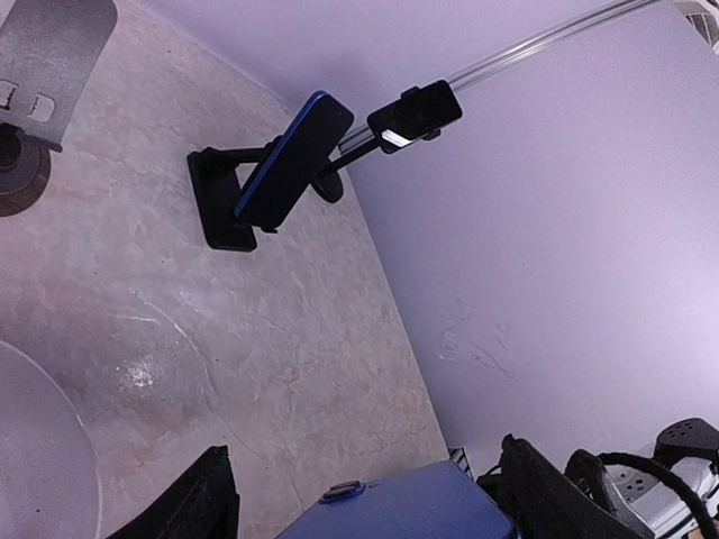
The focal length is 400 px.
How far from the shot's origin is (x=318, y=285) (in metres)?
0.525

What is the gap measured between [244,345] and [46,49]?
291 mm

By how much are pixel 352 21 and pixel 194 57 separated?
27.8 centimetres

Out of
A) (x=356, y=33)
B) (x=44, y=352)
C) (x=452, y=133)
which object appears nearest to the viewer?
(x=44, y=352)

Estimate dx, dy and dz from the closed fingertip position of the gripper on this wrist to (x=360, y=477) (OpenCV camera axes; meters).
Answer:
(-0.002, 0.188, 0.320)

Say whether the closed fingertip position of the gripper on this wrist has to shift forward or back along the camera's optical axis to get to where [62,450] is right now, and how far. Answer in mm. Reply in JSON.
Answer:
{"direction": "forward", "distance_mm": 35}

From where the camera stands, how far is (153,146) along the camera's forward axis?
34.4 cm

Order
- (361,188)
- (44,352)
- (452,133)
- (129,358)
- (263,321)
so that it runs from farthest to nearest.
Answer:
(361,188)
(452,133)
(263,321)
(129,358)
(44,352)

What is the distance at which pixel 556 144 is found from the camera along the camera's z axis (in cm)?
72.5

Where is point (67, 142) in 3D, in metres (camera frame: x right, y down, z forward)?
(-0.238, -0.104, 0.250)

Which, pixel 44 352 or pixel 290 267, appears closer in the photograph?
pixel 44 352

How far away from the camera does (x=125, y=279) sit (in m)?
0.265

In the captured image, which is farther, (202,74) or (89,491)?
(202,74)

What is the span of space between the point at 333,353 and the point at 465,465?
0.446m

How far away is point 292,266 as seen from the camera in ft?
1.612

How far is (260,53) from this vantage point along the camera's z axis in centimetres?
58.8

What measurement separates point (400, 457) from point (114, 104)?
55.6cm

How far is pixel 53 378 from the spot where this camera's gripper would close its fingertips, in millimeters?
209

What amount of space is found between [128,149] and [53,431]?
27.0 centimetres

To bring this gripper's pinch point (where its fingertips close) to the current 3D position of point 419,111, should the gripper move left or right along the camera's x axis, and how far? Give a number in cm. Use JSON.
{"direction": "right", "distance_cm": 9.0}

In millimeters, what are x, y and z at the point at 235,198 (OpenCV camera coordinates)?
(-139, -80, 422)

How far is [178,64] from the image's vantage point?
0.429m

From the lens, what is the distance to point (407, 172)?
0.870 metres

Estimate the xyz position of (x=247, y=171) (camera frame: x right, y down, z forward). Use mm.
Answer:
(-145, -127, 485)

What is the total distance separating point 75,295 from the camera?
221 millimetres

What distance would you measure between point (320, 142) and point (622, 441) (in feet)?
2.456

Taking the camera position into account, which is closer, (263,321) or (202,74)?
(263,321)
